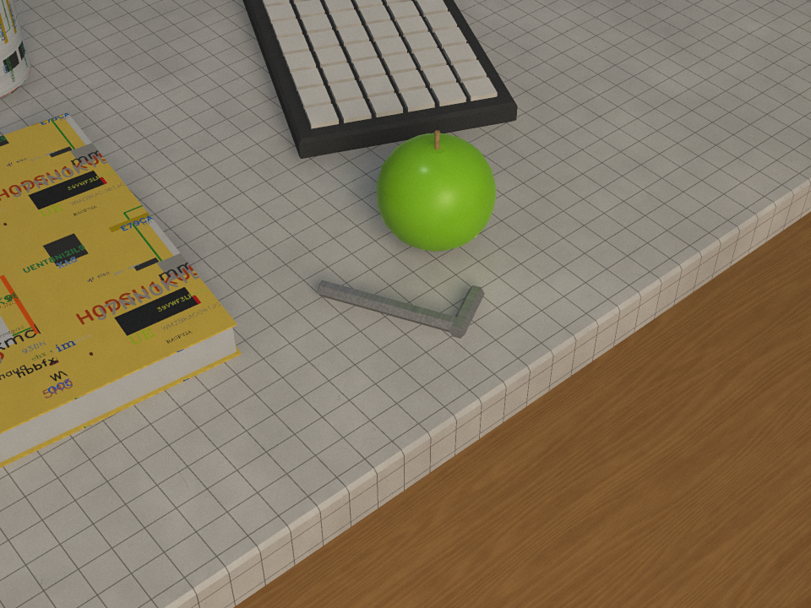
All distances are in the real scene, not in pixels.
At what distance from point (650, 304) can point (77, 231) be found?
0.965ft

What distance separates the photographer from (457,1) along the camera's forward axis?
78.5 centimetres

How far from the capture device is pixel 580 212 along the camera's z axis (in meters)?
0.633

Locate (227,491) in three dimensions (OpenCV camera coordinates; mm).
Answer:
(-76, 81, 504)

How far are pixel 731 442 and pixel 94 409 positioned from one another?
3.847 ft

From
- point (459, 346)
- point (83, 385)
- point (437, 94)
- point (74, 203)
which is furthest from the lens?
point (437, 94)

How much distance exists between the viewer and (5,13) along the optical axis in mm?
677

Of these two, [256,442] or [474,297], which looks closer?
[256,442]

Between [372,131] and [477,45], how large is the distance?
0.106 metres

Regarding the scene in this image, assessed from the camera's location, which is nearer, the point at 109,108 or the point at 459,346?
the point at 459,346

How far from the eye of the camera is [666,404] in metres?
1.589

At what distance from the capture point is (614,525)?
57.15 inches

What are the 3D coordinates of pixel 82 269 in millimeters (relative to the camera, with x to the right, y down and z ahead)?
(-158, -17, 571)

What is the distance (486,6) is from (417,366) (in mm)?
325

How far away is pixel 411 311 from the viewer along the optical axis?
570mm

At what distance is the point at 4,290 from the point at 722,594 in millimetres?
1059

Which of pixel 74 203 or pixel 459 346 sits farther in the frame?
pixel 74 203

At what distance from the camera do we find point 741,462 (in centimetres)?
152.0

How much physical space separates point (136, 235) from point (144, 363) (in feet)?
0.290

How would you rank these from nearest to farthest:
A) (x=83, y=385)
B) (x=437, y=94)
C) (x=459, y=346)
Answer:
(x=83, y=385), (x=459, y=346), (x=437, y=94)

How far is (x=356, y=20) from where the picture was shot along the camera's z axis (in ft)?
2.418

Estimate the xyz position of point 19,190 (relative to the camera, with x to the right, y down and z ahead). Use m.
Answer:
(-0.202, -0.060, 0.614)

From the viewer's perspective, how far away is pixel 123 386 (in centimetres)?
53.0
